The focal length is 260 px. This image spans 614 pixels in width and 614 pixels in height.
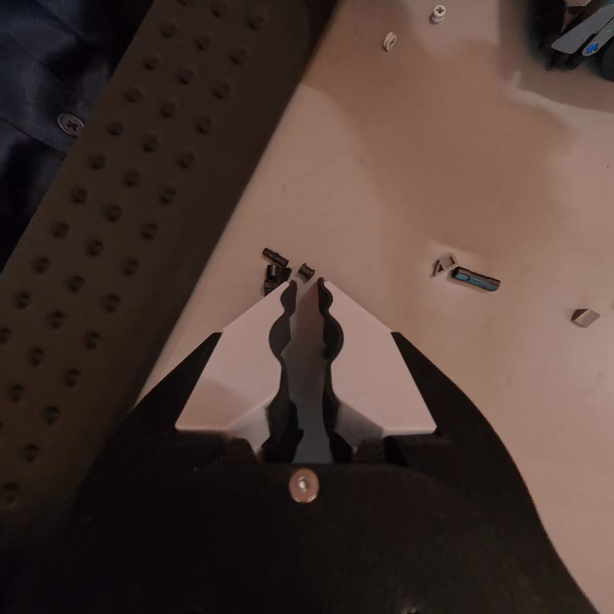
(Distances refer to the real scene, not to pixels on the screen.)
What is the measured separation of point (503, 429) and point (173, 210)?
0.220 m

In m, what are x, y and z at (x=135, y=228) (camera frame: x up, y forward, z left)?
(0.043, 0.140, 0.093)

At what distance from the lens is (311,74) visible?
0.539 ft

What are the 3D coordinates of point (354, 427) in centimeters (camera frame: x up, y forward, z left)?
(-3.2, 6.9, -1.3)

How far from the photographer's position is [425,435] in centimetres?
6.3

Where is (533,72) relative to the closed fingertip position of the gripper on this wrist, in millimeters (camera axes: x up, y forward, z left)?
(130, 6, -139)

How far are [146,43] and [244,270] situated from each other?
139 millimetres

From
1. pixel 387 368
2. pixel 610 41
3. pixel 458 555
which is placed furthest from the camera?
pixel 610 41

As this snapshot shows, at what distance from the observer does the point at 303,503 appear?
47 millimetres

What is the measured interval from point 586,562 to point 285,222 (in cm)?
25.0

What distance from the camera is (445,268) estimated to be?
149mm

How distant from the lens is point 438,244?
15.4cm

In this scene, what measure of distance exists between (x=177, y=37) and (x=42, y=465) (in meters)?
0.244

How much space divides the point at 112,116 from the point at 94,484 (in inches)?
7.18

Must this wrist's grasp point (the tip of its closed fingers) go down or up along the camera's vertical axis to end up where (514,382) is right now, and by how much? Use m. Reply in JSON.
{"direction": "down", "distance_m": 0.058}

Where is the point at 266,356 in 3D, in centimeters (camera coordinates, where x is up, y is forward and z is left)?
(-1.6, 8.4, 1.3)

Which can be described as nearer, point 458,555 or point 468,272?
point 458,555

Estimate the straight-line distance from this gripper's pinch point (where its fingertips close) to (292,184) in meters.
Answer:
0.062

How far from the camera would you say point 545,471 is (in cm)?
14.2

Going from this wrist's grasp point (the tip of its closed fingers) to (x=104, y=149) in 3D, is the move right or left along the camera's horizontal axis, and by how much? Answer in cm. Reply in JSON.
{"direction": "left", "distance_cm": 11.4}

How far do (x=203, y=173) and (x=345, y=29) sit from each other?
0.440 feet

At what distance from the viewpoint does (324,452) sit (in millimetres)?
148

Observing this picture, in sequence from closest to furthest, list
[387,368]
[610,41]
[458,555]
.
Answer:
[458,555]
[387,368]
[610,41]

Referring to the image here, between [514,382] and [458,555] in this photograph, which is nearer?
[458,555]

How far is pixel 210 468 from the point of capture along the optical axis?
5.2 centimetres

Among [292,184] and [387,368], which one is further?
[292,184]

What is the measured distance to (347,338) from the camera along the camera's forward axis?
0.301ft
